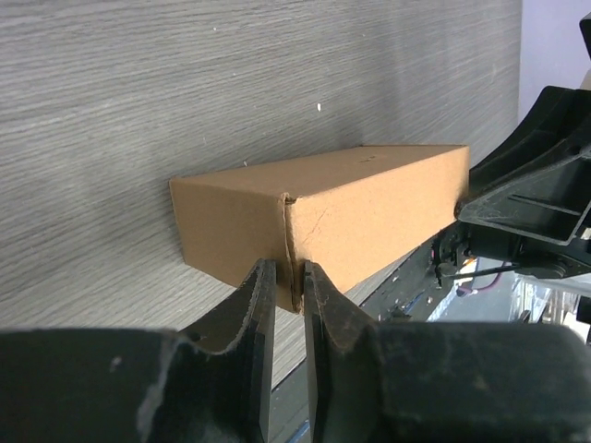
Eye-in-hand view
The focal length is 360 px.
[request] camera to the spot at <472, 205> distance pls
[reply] approximately 24.9 centimetres
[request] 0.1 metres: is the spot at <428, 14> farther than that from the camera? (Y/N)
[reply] Y
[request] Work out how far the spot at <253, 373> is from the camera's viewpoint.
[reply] approximately 6.6 centimetres
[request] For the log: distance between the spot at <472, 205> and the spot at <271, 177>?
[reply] approximately 15.1 centimetres
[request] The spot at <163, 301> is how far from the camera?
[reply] approximately 20.5 centimetres
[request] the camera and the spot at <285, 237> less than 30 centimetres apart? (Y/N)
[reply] Y
